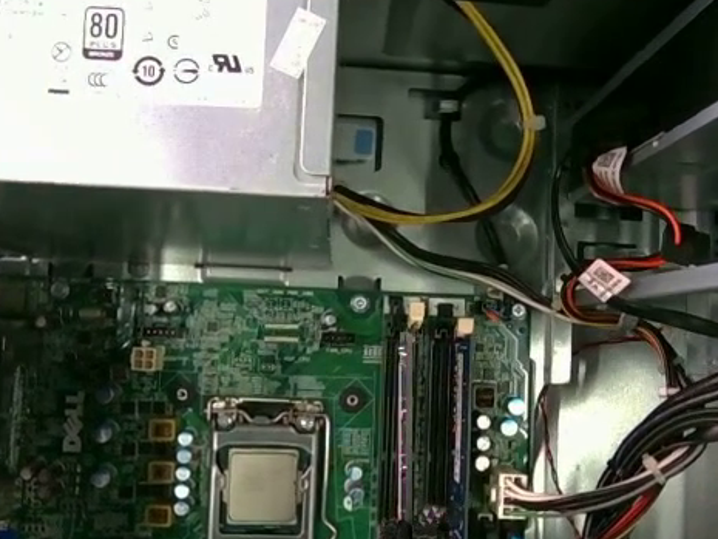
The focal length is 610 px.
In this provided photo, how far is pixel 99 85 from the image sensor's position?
13.8 centimetres

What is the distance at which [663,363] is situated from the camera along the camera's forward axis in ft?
0.800

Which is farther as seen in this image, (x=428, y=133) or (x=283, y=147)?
(x=428, y=133)

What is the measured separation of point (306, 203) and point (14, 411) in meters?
0.199

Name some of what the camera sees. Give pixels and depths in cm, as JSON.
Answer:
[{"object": "CPU", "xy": [261, 487], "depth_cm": 25.9}, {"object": "ram", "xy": [408, 406], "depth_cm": 26.6}]

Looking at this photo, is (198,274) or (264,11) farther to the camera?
(198,274)

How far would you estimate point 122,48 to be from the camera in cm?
13.9

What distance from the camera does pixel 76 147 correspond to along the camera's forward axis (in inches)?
5.36

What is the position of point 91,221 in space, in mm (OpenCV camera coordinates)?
(-79, -14, 182)

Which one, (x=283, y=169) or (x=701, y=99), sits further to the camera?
(x=701, y=99)

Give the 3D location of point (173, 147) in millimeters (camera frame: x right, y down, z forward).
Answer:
(-41, -27, 137)

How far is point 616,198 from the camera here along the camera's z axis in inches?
8.92

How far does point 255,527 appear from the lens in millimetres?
260

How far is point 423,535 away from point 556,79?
23.2 centimetres

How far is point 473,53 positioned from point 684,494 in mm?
237

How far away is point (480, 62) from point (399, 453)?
18.2 cm

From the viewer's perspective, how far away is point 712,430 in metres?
0.216

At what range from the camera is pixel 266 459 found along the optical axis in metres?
0.261
